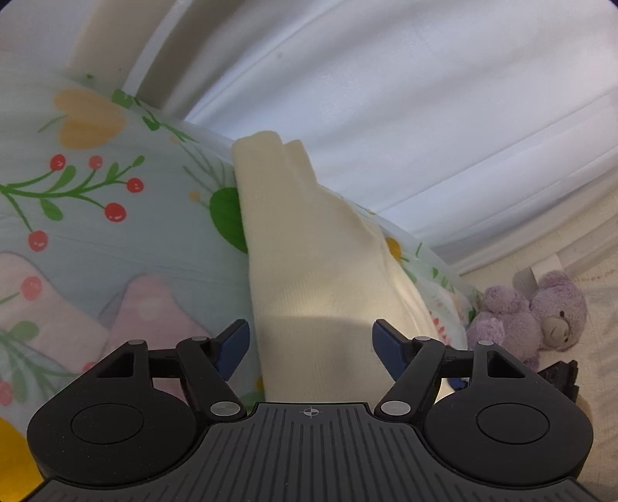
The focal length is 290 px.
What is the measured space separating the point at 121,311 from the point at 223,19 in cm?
22.1

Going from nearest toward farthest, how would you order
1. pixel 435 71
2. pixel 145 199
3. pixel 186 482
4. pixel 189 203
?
pixel 186 482 < pixel 145 199 < pixel 189 203 < pixel 435 71

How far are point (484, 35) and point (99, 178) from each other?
0.35 m

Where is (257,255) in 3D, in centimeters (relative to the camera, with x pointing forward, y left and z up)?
(18.0, 3.3, 0.0)

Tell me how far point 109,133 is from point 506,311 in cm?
70.4

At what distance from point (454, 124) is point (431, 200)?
166 millimetres

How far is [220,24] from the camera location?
6.66 inches

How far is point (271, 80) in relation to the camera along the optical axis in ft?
0.76

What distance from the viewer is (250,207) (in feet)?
0.66

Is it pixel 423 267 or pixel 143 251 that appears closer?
pixel 143 251

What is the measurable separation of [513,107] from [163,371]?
0.43m

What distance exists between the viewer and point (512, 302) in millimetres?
510

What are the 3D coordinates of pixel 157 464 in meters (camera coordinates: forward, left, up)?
(0.039, 0.030, -0.041)

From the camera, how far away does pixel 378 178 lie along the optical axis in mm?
399

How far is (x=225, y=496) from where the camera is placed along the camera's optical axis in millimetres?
35

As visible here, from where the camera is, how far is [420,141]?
0.33m

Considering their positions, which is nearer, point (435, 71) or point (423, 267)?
point (435, 71)

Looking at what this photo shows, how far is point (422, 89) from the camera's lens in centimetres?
25.5

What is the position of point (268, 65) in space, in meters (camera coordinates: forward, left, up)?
(0.216, 0.037, 0.169)

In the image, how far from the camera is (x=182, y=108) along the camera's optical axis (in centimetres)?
23.4

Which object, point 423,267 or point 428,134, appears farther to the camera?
point 423,267

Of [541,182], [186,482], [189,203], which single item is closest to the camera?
[186,482]

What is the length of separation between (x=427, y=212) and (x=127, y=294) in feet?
1.55
